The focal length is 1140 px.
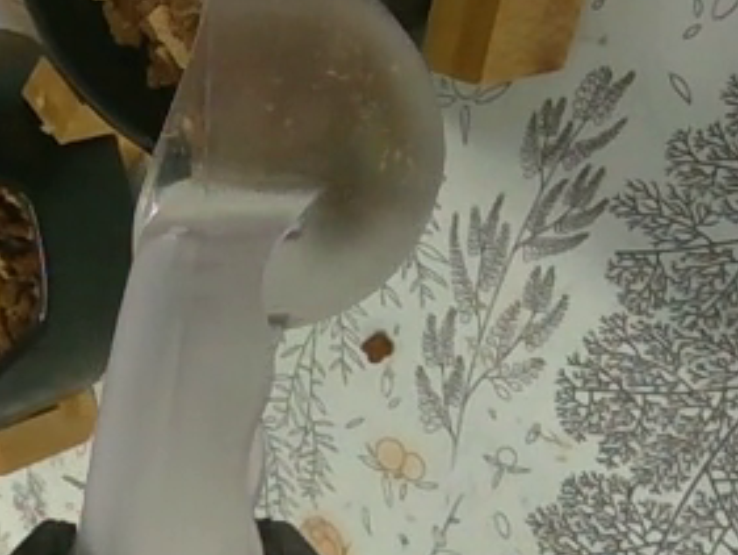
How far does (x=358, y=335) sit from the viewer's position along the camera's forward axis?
32.8 centimetres

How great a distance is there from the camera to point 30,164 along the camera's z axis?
313 mm

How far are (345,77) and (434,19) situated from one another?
0.256ft

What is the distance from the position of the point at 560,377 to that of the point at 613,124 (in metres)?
0.06

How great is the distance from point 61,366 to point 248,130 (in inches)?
7.80

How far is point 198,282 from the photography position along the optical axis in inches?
5.78

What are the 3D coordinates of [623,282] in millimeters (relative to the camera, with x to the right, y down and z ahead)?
(58, 2, 283)

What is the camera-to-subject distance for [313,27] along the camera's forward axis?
17.4 centimetres

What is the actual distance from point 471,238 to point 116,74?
101mm

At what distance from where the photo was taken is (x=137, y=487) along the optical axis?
0.13m

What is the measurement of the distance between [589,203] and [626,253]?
1.5 cm

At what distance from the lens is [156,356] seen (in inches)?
5.48

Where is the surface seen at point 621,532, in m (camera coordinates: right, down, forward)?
(0.062, 0.065, 0.295)

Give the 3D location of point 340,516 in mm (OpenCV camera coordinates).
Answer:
(-10, 73, 346)

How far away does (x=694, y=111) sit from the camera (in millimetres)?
266

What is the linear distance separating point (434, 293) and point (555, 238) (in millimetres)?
38

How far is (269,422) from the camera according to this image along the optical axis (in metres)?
0.35

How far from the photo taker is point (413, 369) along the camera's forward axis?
1.050 ft
